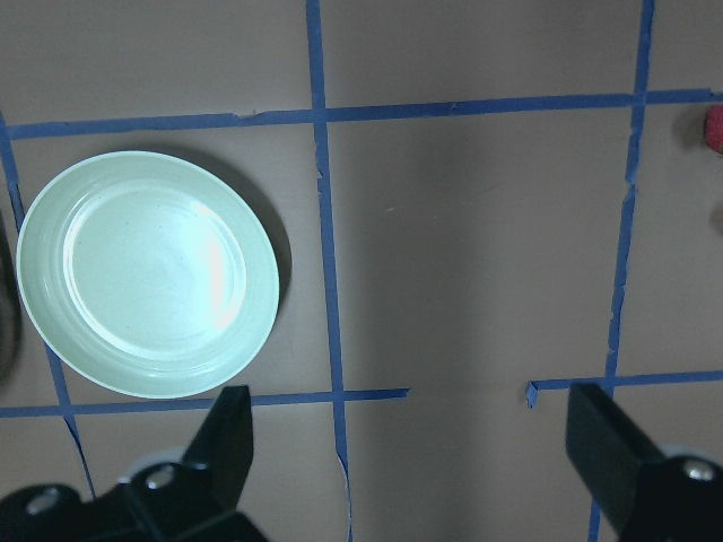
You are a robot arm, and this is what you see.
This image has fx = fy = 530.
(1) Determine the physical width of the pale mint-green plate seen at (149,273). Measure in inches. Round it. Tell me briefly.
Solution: 8 inches
